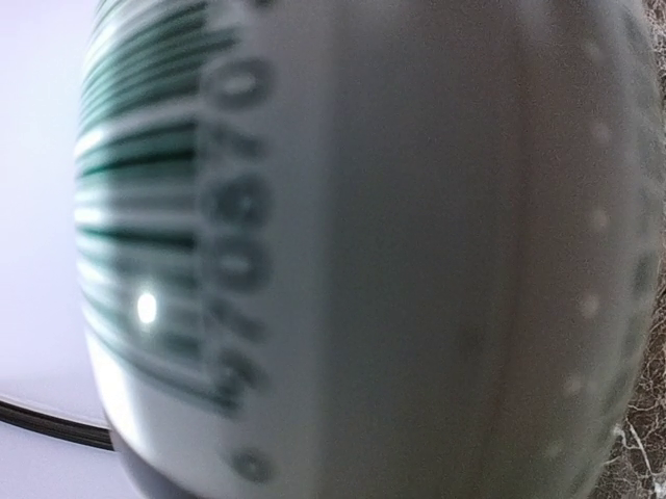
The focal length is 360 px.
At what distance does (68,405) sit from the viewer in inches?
19.26

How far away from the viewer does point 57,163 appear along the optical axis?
46.8cm

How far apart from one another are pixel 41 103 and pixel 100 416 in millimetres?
565

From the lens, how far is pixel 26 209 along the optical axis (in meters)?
0.455

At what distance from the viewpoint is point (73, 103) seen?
46.6 cm

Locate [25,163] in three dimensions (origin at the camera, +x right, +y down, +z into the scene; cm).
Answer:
(-51.1, -14.9, 44.8)

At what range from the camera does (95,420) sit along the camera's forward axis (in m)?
0.506

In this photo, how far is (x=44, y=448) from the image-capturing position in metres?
0.417

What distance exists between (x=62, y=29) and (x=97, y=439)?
0.744 meters

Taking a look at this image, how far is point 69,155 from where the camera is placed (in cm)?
47.3

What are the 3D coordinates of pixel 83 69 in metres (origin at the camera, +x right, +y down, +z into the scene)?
(-0.417, -0.314, 0.464)

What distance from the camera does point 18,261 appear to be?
45.4 centimetres

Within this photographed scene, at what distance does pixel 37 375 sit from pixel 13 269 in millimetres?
194

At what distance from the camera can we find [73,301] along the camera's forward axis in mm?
490

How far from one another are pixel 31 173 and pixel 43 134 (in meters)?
0.068

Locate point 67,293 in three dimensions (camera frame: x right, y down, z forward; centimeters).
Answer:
(-42.9, 7.2, 48.6)

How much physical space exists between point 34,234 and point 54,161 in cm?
12.7
